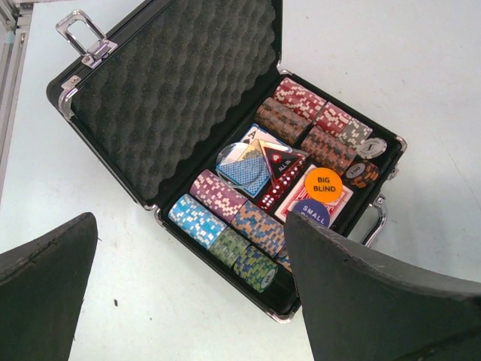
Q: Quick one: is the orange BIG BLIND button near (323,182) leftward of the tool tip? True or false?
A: False.
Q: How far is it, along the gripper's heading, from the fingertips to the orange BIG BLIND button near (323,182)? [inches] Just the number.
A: 7.4
